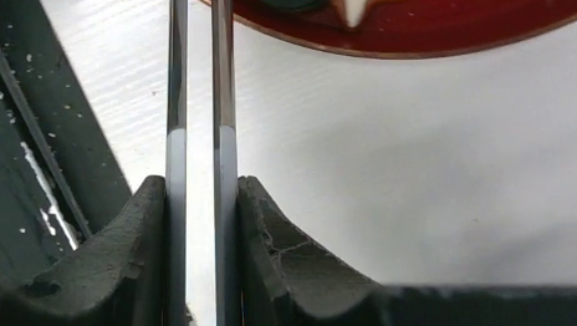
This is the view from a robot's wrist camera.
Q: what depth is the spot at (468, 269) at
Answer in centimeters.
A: Its depth is about 28.3 cm.
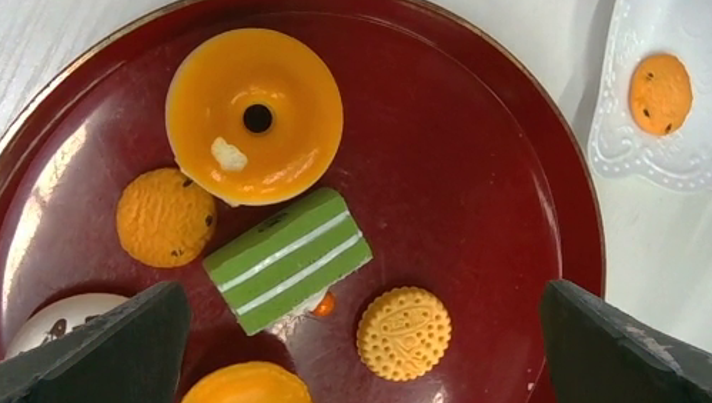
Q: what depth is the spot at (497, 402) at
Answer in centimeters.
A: Its depth is about 34.0 cm.
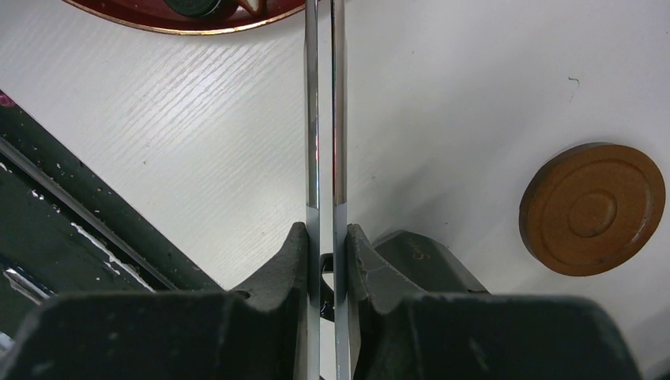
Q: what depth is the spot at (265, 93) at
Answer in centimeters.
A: Its depth is about 23.5 cm.
